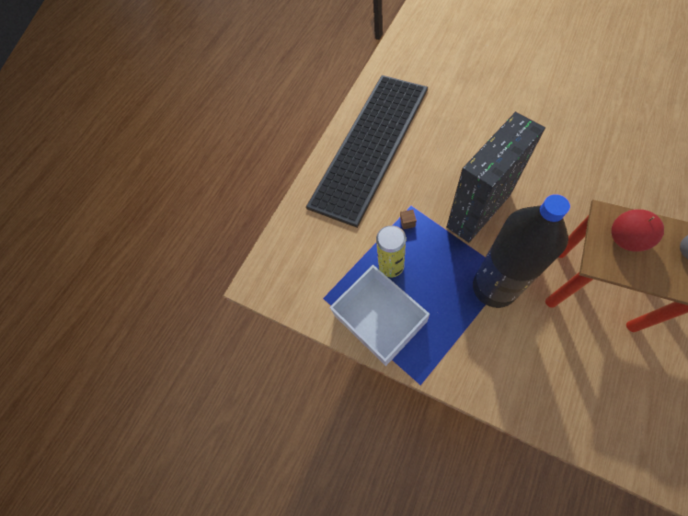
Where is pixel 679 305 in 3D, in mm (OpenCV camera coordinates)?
(505, 72, 558)

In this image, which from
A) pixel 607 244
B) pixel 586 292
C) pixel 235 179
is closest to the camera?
pixel 607 244

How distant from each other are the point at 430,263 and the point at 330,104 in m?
1.734

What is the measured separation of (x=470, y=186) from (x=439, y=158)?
0.878 ft

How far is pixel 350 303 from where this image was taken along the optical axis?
0.765 meters

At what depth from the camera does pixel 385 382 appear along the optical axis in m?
1.576

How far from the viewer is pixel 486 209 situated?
26.90 inches

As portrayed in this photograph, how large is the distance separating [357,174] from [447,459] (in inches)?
46.29

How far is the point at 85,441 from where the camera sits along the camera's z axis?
5.346 ft

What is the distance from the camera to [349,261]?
0.806 m

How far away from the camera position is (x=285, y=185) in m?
2.036

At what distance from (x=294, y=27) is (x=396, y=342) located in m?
2.537

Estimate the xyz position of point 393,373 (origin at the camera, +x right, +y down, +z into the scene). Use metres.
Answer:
(0.092, 0.217, 0.704)

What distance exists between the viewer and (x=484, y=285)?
2.227 ft

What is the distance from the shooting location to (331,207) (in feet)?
2.771

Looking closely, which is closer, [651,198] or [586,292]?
[586,292]

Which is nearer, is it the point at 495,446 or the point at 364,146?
the point at 364,146
